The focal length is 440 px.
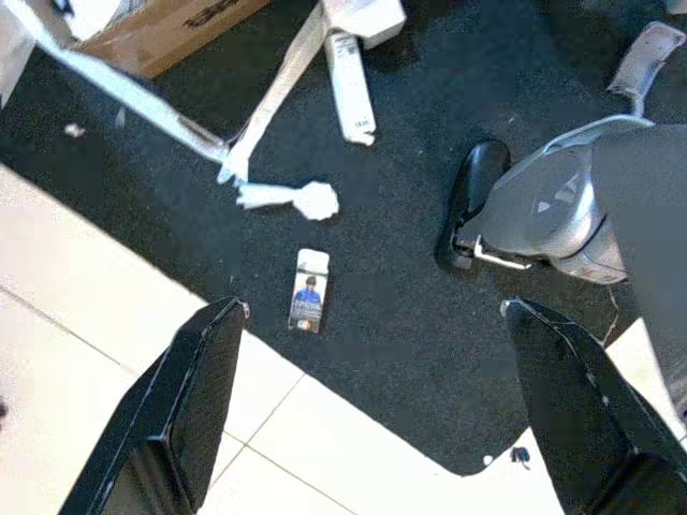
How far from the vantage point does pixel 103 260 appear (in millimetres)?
655

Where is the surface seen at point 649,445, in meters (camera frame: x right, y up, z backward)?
(0.045, -0.030, -0.064)

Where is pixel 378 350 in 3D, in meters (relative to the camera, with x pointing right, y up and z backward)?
(0.046, -0.158, -0.682)

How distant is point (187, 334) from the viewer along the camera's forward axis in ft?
0.284

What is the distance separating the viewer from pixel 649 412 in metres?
0.070

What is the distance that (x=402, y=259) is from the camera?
64.9 centimetres

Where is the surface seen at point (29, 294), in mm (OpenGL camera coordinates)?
(-509, -70, -675)

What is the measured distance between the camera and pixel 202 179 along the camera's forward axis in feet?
2.036

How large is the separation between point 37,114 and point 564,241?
2.273ft

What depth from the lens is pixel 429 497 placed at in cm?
74.6

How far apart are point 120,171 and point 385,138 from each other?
1.266ft

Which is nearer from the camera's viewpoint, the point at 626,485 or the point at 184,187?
the point at 626,485

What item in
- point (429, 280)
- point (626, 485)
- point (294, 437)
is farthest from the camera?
point (294, 437)

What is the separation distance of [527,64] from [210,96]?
17.17 inches

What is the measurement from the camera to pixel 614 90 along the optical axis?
593 millimetres

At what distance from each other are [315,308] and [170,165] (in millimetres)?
295

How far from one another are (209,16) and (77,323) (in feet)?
1.687

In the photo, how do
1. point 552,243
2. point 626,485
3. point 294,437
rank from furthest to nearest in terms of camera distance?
point 294,437
point 552,243
point 626,485

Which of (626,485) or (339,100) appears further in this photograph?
(339,100)

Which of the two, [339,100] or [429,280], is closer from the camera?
[339,100]

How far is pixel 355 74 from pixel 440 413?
54.0cm

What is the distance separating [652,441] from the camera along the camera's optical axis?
0.065 meters

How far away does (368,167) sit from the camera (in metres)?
0.618
